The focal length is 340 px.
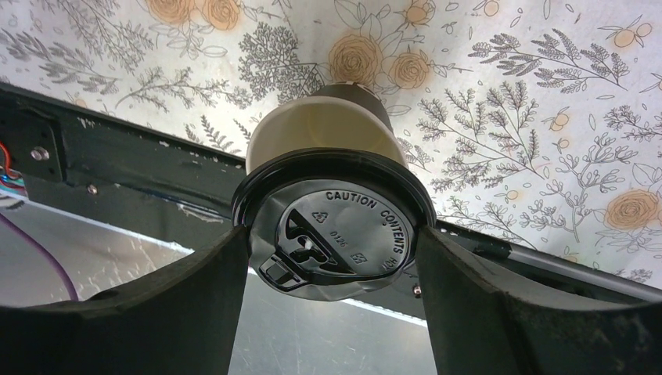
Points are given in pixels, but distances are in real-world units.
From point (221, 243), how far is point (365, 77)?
0.187 meters

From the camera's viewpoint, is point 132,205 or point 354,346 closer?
point 132,205

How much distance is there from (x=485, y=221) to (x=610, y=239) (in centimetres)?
10.9

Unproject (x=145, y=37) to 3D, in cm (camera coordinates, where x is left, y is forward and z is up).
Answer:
(14.8, 27.0, 12.0)

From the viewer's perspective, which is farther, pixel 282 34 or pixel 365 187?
pixel 282 34

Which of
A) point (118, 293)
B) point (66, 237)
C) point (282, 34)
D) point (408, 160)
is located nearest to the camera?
point (118, 293)

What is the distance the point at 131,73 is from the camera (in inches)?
11.29

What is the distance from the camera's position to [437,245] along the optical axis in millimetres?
117

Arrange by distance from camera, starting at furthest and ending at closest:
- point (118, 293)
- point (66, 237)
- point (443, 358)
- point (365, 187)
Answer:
1. point (66, 237)
2. point (365, 187)
3. point (443, 358)
4. point (118, 293)

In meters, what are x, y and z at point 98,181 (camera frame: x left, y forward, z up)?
(0.238, 0.345, 0.006)

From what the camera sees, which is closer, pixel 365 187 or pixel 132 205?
pixel 365 187

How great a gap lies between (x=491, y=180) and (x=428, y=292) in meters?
0.192

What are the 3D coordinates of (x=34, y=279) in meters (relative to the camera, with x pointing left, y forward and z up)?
(0.393, 0.446, -0.122)

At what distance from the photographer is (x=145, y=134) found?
316mm

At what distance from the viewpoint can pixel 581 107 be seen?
0.246 m

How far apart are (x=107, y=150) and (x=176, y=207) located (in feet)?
0.273

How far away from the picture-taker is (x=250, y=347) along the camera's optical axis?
44.5cm

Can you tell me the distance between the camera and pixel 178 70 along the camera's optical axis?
279 mm

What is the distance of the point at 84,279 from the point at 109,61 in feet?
0.971

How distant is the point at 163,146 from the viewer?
0.315 metres

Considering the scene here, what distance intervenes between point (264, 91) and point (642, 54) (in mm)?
268

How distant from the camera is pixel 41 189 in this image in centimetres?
36.3

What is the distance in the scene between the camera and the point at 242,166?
0.314m
